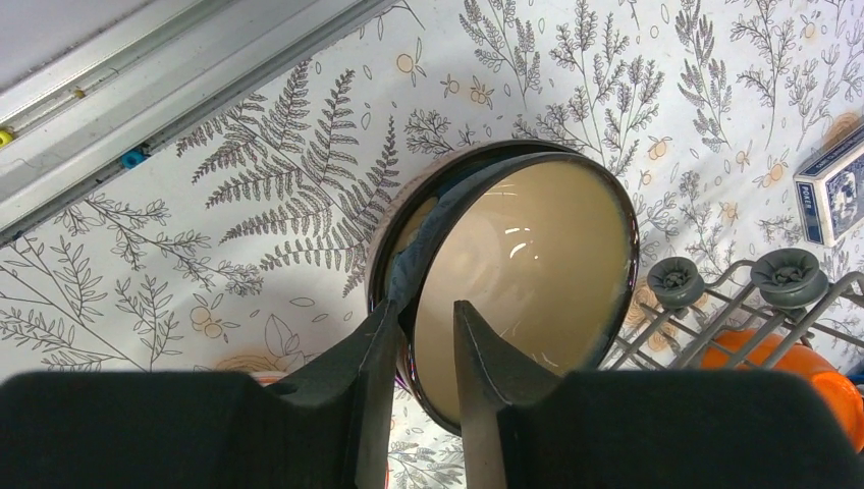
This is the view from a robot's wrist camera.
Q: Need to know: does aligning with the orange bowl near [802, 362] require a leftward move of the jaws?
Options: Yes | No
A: No
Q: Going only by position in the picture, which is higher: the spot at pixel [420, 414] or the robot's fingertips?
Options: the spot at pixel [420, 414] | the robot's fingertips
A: the robot's fingertips
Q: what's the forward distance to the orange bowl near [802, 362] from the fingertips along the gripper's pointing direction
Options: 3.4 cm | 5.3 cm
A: 5.3 cm
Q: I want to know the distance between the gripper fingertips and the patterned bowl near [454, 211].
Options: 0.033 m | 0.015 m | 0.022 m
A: 0.033 m
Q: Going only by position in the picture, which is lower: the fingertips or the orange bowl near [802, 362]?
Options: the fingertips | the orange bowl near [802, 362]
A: the orange bowl near [802, 362]
